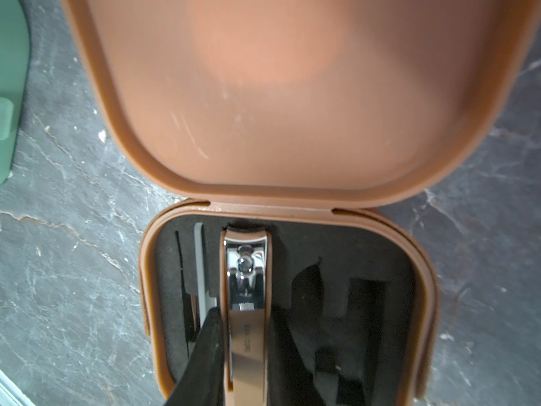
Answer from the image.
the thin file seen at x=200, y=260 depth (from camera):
9.4 cm
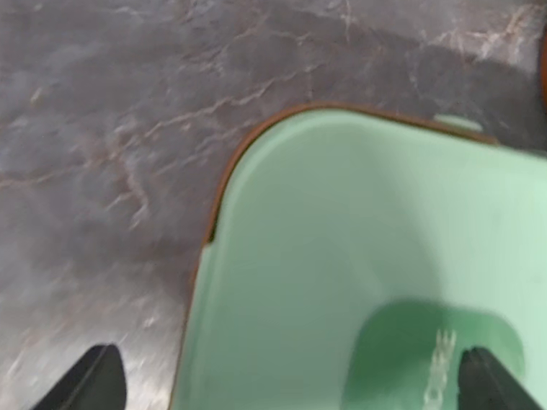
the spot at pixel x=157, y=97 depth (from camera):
11.7 cm
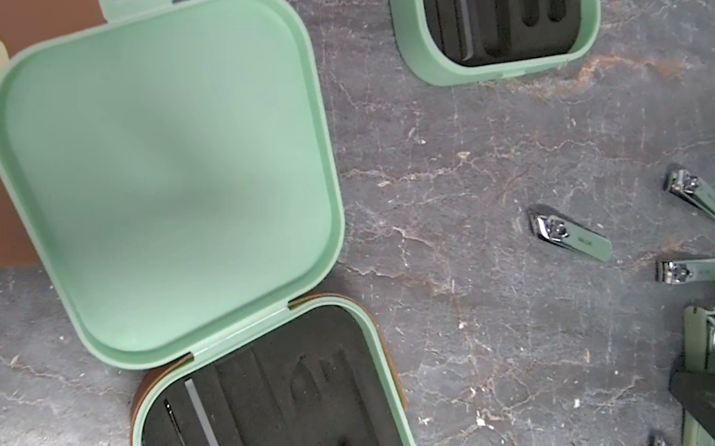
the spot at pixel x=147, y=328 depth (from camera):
15.1 cm
